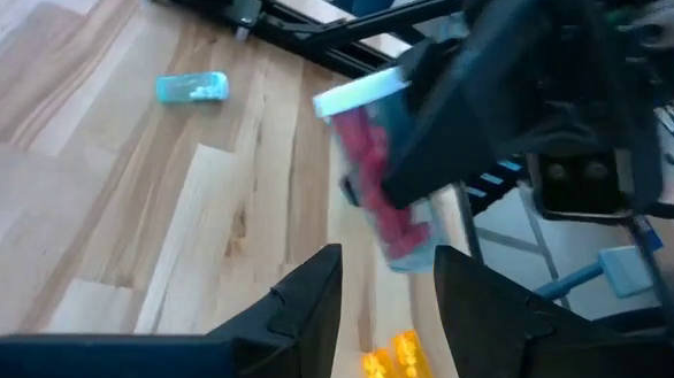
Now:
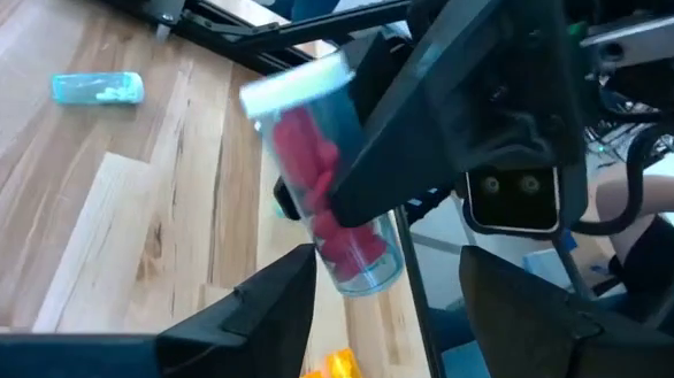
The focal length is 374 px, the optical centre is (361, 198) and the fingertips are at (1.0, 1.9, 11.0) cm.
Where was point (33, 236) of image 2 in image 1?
[146, 214]
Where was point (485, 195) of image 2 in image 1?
[550, 183]
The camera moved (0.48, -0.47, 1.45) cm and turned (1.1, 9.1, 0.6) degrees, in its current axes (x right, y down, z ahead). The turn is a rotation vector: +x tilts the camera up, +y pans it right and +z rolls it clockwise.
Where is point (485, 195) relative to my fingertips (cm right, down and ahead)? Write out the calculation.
Same point in image 1: (550, 183)
Lens distortion: small, but the shift is too small to rely on once the turn is undone
Depth by eye: about 14.3 cm
Right of the camera = (x - centre x) * depth / focal length = (485 - 361) * 14.3 / 374 = 4.7 cm
Down from the camera = (y - centre y) * depth / focal length = (195 - 198) * 14.3 / 374 = -0.1 cm
From the fingertips = (right, down, depth) - fingertips = (4.7, -0.1, 14.3) - (1.0, 1.9, 11.0) = (3.7, -2.0, 3.3) cm
Would closing now pinch that exact spot? no
